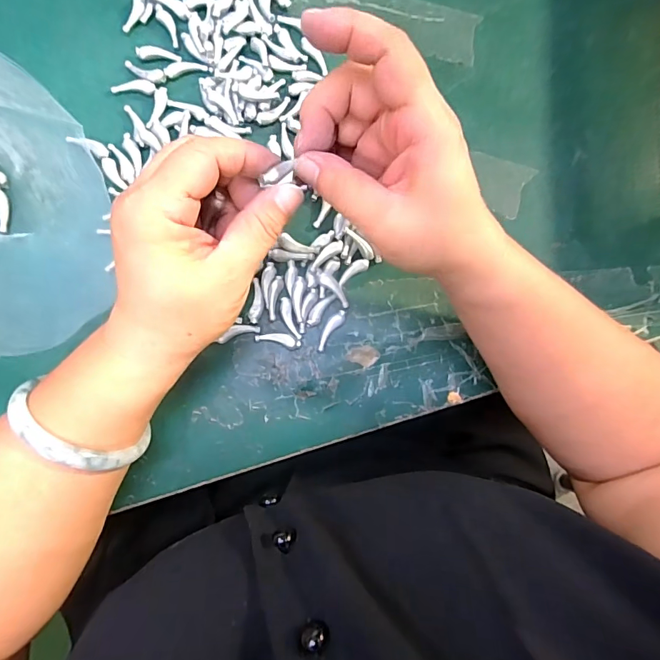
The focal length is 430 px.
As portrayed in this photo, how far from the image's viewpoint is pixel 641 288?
0.319 m

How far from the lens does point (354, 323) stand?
11.60 inches

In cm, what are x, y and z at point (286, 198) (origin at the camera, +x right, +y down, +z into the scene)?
(-2.1, -6.1, 20.3)

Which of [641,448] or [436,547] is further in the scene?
[641,448]

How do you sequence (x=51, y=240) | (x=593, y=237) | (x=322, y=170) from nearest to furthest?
(x=322, y=170) < (x=51, y=240) < (x=593, y=237)

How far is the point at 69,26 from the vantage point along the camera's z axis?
0.986 feet

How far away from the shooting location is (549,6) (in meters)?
0.338

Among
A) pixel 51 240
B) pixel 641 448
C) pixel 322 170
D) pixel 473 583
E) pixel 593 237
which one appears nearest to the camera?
pixel 473 583

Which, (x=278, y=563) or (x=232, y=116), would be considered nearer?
(x=278, y=563)

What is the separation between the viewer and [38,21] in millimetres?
297

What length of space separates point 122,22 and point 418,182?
0.266 m

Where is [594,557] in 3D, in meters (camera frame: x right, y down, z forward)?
(0.111, 0.095, 0.181)

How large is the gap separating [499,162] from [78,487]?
13.37 inches

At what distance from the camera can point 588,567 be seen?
0.177m

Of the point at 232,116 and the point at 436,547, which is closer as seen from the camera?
the point at 436,547

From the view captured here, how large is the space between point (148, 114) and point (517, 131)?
0.872ft

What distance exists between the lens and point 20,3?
0.974ft

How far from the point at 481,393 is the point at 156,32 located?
34.1 centimetres

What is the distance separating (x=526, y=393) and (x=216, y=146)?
0.219 m

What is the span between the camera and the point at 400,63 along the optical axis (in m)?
0.173

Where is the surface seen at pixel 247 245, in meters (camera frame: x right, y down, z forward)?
(-0.038, -0.039, 0.197)

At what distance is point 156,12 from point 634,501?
0.438m

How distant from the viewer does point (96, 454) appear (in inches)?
8.20
